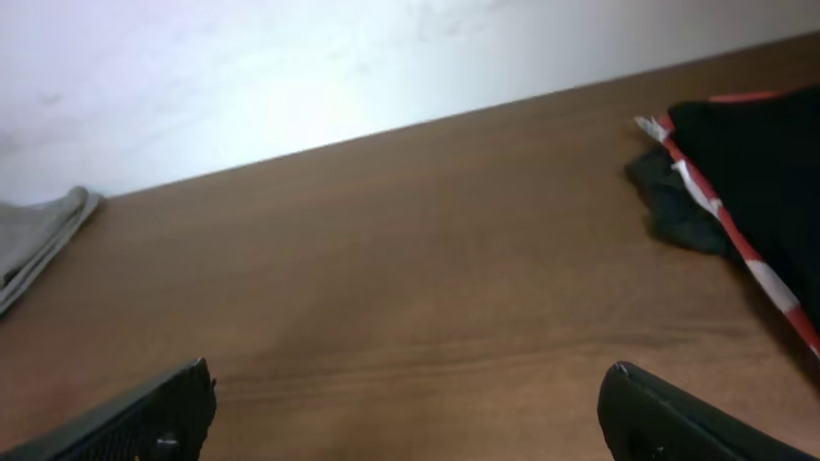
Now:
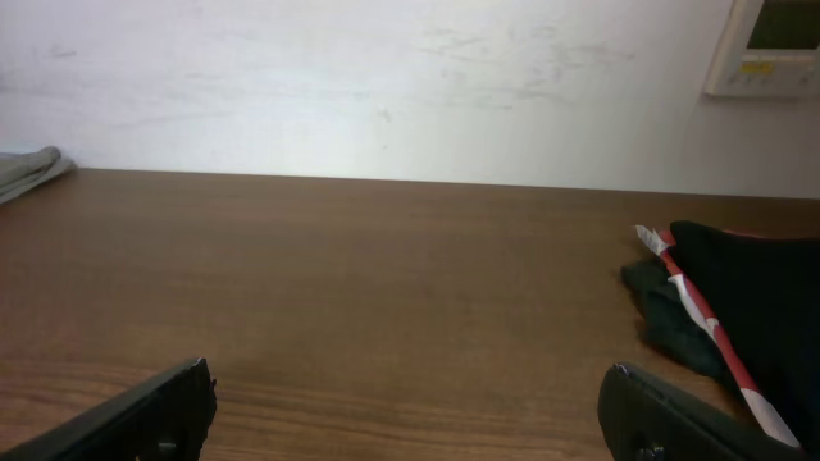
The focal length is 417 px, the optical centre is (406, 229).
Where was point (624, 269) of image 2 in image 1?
[627, 167]
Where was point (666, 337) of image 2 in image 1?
[673, 227]
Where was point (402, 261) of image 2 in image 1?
[417, 212]
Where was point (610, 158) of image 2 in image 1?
[601, 47]
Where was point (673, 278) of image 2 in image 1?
[676, 165]
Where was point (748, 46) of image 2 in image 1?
out of view
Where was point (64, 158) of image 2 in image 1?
[91, 193]
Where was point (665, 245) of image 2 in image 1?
[666, 132]
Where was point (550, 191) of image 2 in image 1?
[546, 98]
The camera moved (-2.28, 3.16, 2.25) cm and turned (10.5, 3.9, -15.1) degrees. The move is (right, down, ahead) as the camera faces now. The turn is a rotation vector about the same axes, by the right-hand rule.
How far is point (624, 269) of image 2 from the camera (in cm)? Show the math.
In image 1: (627, 167)
Lens distortion: small
With the camera's turn undone = (627, 167) rotated by (-10.5, -3.9, 15.1) degrees = (591, 298)
Parallax in x = 591 - 624 = -33 px
Pixels from centre = 591 - 406 = 185 px
Depth = (focal length * move right - pixels from centre * move ahead) / parallax = (417 * (-2.28) - 185 * 2.25) / (-33) = (-950.76 - 416.25) / (-33) = -1367.01 / (-33) = 41.4 cm
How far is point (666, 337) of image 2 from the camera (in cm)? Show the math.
In image 1: (673, 227)
Lens distortion: small
With the camera's turn undone = (673, 227) rotated by (-10.5, -3.9, 15.1) degrees = (624, 368)
Parallax in x = 624 - 666 = -42 px
Pixels from centre = 624 - 406 = 218 px
Depth = (focal length * move right - pixels from centre * move ahead) / parallax = (417 * (-2.28) - 218 * 2.25) / (-42) = (-950.76 - 490.5) / (-42) = -1441.26 / (-42) = 34.3 cm
